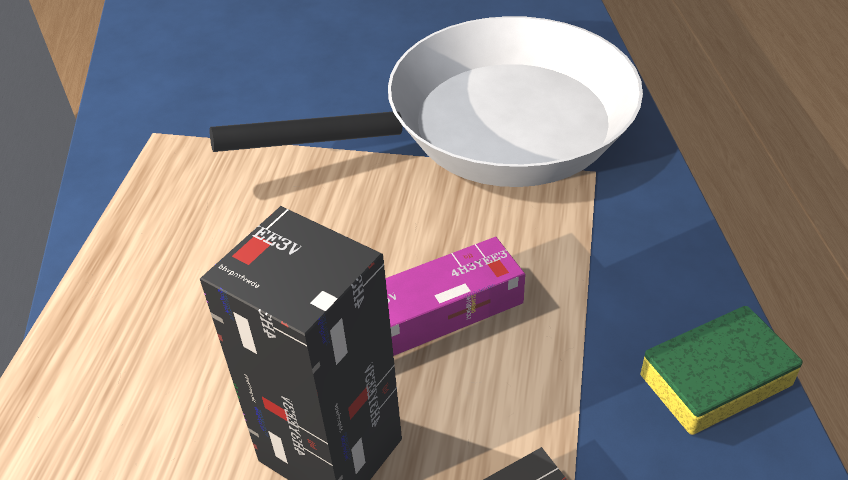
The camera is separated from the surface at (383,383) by 56.4 cm.
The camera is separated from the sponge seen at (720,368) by 62.8 cm.
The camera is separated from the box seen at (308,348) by 46.4 cm.
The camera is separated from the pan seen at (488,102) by 89.6 cm.
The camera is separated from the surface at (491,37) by 93.3 cm.
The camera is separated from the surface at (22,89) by 149.1 cm.
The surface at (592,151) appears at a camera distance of 77.3 cm.
